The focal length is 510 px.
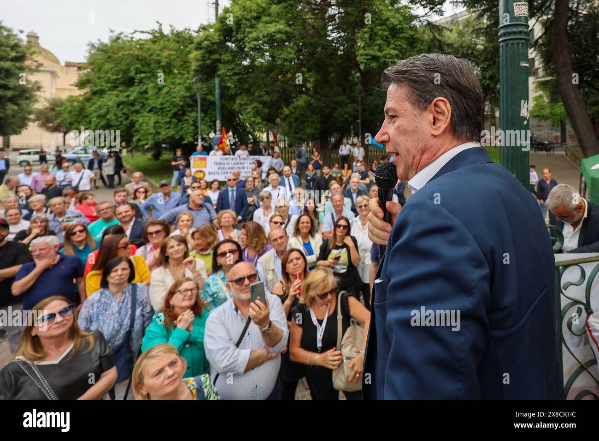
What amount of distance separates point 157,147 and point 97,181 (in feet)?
19.8

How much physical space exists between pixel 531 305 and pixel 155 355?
267 cm

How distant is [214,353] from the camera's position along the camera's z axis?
3875 mm

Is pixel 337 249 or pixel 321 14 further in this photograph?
pixel 321 14

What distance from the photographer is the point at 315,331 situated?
436 cm

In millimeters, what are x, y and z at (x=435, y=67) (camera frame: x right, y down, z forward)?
(396, -444, 1471)

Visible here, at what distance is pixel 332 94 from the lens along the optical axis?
27.2 meters

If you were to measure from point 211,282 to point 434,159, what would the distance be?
3785 mm

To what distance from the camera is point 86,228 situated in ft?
21.2

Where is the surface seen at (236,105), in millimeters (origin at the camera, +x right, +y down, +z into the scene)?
(-3090, -5585, 24656)

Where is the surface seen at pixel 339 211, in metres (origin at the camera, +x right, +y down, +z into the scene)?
(0.63, -0.15, 7.85)

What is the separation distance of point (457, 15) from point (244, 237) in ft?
72.1

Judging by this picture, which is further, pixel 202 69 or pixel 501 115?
pixel 202 69

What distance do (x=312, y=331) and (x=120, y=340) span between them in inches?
65.5

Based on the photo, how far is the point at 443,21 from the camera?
5356cm

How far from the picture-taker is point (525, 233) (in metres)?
1.32

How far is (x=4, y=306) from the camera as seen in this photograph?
222 inches

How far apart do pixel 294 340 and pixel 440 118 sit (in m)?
3.30

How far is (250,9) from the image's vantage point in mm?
22719

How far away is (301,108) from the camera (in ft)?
89.8
